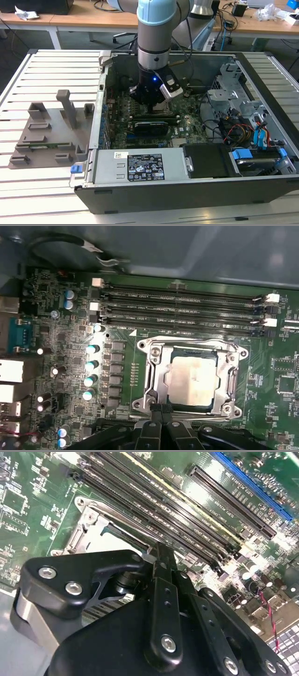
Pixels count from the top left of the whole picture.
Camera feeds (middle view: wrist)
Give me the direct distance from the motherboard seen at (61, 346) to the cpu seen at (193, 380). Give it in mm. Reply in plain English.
In the real scene, the motherboard seen at (61, 346) and the cpu seen at (193, 380) are separated by 126 mm, point to point.

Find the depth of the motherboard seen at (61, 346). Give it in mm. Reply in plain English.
In this image, the depth of the motherboard seen at (61, 346) is roughly 172 mm.

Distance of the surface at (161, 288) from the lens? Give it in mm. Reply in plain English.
The depth of the surface at (161, 288) is 170 mm.

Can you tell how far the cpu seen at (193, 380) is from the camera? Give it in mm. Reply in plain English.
Measured from the camera, the cpu seen at (193, 380) is 166 mm away.

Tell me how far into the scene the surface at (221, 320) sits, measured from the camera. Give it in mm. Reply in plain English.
In camera coordinates, the surface at (221, 320) has a depth of 170 mm.

